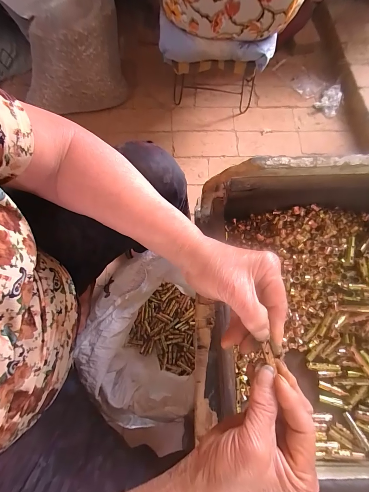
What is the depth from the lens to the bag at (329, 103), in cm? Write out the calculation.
Opposite edges: (340, 85), (321, 112)
Physical span parallel to the image plane ≈ 13.5 cm
Apparent span = sqrt((340 - 321)^2 + (112 - 85)^2) = 33 px
Focal length ≈ 250 px
Distance = focal length * physical span / apparent span = 250 * 13.5 / 33 = 102.3 cm
